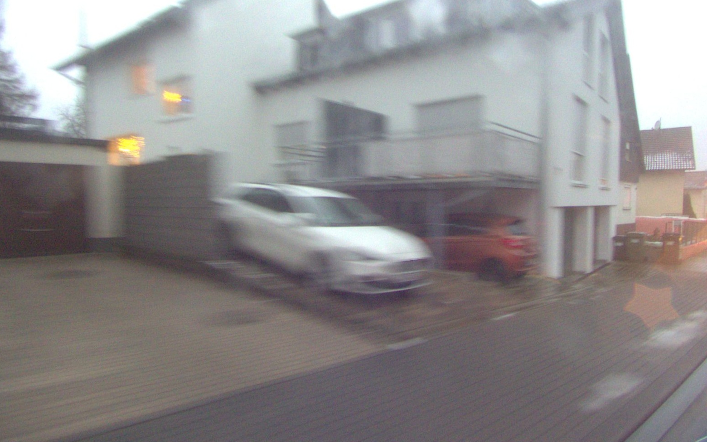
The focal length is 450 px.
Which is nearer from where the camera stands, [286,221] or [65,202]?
[286,221]

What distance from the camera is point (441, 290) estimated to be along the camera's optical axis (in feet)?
25.5

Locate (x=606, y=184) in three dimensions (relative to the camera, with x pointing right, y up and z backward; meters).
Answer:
(8.81, 1.23, -15.87)

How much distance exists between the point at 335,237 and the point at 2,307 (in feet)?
14.9

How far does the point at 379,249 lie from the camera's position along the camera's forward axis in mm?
6473

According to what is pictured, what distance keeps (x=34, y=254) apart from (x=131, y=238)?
2110 mm

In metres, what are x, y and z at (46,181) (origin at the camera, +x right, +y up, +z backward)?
(-7.33, 0.91, -10.61)

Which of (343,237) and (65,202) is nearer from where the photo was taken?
(343,237)

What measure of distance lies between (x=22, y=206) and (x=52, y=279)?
383 centimetres

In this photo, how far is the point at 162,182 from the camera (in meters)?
9.82

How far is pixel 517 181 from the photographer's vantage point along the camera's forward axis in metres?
9.72

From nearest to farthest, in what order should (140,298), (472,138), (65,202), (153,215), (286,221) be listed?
(140,298), (286,221), (472,138), (153,215), (65,202)

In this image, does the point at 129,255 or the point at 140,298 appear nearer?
the point at 140,298

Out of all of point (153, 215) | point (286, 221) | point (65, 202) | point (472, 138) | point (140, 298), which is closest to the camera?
point (140, 298)

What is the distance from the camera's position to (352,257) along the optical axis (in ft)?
21.0

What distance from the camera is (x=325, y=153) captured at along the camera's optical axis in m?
11.5

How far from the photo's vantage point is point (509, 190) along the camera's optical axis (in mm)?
11440

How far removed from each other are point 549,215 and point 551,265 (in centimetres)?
116

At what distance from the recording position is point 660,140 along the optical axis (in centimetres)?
4511

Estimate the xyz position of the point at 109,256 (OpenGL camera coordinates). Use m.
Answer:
(-5.80, -0.81, -10.57)

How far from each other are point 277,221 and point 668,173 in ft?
153

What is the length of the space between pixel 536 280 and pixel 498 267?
118 cm

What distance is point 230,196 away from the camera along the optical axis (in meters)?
8.91
